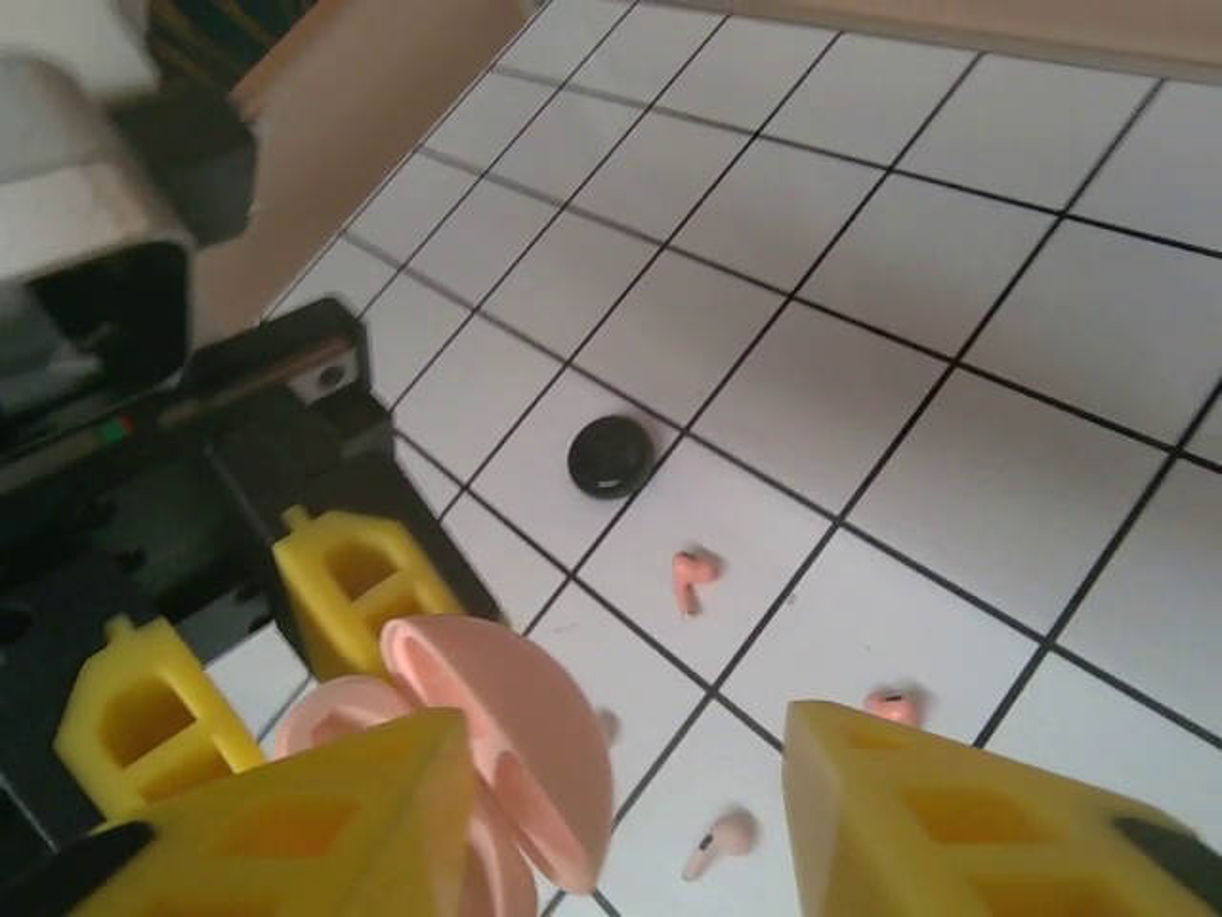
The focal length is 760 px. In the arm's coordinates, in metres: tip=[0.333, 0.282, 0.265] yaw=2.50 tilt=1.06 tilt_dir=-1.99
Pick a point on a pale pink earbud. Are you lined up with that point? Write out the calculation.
Pale pink earbud: pixel (732, 835)
Where the gripper would land if lowered vertically: (862, 866)
Gap right in the image ≈ -0.050 m
Gap up in the image ≈ 0.012 m
Image right, in the arm's axes = (cos(yaw), sin(yaw)) = (cos(2.50), sin(2.50)) = (-0.801, 0.598)
Image up, in the arm's axes = (-sin(yaw), cos(yaw)) = (-0.598, -0.801)
Move = gap right * image right + gap up * image up = -0.050 * (-0.801, 0.598) + 0.012 * (-0.598, -0.801) = (0.033, -0.040) m
Target = tip + move = (0.333, 0.282) + (0.033, -0.040) = (0.366, 0.242) m
Length of the move = sqrt(0.033^2 + (-0.040)^2) = 0.052 m
Lined up (within 0.02 m)? 0.052 >= 0.02, so no
